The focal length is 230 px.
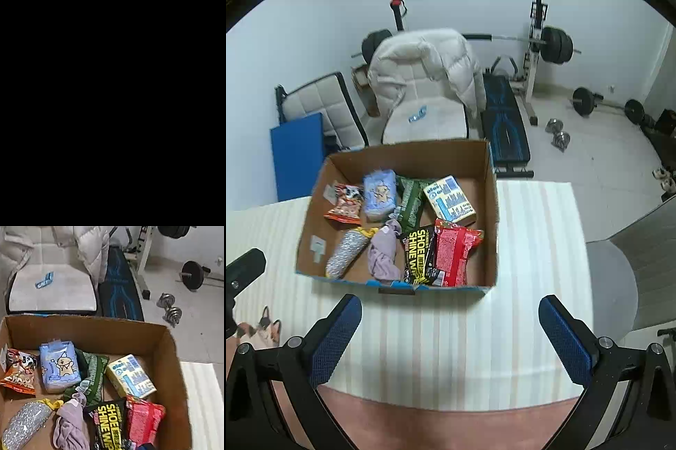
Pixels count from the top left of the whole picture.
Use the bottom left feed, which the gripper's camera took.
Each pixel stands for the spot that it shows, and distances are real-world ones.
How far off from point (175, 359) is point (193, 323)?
1.507m

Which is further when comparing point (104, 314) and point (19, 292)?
point (104, 314)

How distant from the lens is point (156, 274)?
211.6 cm

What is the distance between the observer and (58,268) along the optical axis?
45.75 inches

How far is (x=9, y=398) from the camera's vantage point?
384 mm

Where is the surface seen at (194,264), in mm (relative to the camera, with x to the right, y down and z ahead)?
(824, -712, 1976)

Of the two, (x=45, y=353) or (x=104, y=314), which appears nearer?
(x=45, y=353)

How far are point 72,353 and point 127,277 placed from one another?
4.316ft

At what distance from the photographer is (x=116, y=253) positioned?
1.804 metres

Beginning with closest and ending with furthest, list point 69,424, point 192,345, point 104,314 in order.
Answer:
point 69,424
point 104,314
point 192,345

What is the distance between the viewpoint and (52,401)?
1.320ft

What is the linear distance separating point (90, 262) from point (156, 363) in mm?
814

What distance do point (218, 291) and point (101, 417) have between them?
2.400 m

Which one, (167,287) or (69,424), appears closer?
(69,424)

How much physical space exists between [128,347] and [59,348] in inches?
6.00

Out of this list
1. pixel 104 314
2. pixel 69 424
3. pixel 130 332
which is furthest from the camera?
pixel 104 314

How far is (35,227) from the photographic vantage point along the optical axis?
1.014 m

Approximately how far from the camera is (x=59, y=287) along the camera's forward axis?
1066 millimetres

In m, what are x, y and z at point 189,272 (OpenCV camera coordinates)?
(0.788, -0.640, 2.059)

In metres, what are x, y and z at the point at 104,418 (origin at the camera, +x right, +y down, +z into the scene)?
(-0.010, 0.138, 0.378)

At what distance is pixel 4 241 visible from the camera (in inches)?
39.07

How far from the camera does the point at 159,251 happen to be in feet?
7.056

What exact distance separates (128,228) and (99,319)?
1.714m
